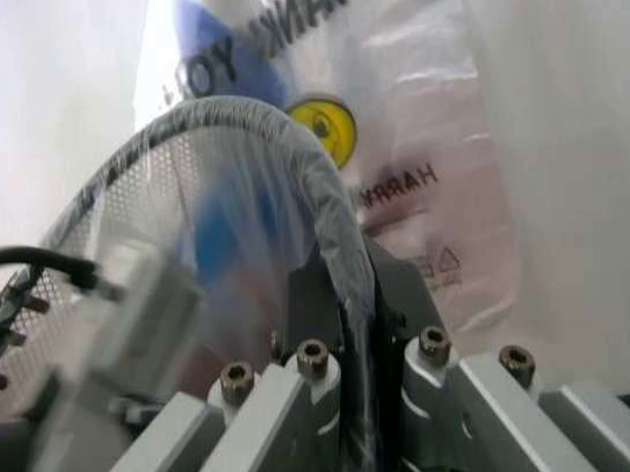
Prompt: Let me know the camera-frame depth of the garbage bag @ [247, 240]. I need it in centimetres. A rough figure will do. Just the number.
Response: 16

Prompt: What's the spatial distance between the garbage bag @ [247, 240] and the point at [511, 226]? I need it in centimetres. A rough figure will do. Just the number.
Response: 24

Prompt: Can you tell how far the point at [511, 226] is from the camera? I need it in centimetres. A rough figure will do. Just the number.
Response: 30

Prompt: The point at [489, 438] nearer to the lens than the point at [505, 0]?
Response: yes

